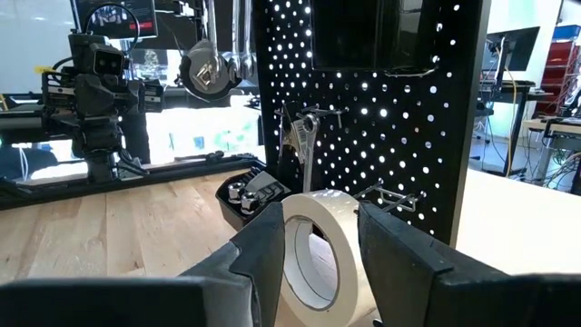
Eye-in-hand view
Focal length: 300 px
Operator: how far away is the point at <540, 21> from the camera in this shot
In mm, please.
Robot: 3381 millimeters
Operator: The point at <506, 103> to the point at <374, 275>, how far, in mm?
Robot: 3622 millimeters
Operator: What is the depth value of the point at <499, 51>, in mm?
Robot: 2862 millimeters
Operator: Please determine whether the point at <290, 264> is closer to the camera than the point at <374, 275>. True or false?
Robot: false
